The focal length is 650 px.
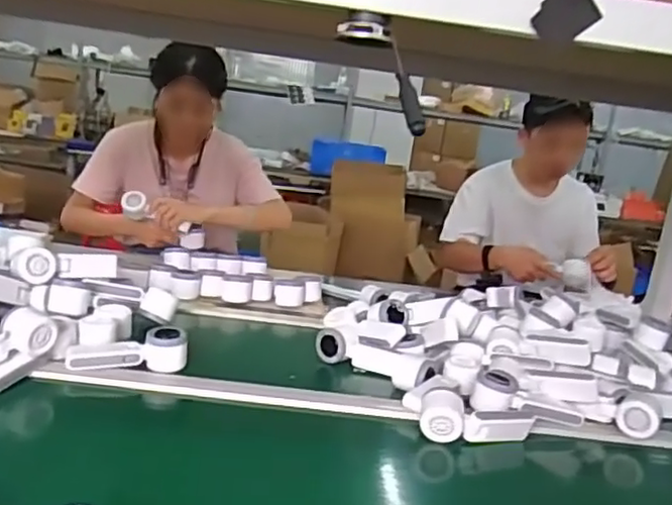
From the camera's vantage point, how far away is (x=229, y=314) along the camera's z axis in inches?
52.56

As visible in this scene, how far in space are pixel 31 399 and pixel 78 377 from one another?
0.064 metres

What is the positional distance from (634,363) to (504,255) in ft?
1.976

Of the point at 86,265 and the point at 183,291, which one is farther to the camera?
the point at 183,291

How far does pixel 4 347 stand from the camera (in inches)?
33.53

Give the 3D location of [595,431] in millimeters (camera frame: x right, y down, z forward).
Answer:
(380, 262, 957)

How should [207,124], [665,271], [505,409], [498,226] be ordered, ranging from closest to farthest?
[505,409] → [665,271] → [207,124] → [498,226]

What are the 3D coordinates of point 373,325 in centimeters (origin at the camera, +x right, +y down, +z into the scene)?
(6.4, 12.4, 110.9)

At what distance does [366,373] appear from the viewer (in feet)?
3.495

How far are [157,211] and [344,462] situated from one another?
821 mm

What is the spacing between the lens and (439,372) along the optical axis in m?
1.034

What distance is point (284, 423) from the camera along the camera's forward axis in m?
1.001

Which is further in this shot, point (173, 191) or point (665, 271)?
point (173, 191)

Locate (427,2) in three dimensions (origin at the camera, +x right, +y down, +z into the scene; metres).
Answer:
(0.080, -0.218, 0.571)

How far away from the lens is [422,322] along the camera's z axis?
115.8 centimetres

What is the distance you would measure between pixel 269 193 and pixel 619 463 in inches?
44.01

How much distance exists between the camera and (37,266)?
39.90 inches

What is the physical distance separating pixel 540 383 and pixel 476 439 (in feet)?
0.601

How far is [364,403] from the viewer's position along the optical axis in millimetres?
980

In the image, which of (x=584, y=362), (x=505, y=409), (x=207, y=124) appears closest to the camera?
(x=505, y=409)

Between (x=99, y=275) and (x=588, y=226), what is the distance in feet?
4.567

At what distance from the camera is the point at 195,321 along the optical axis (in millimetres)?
1317

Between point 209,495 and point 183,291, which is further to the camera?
point 183,291
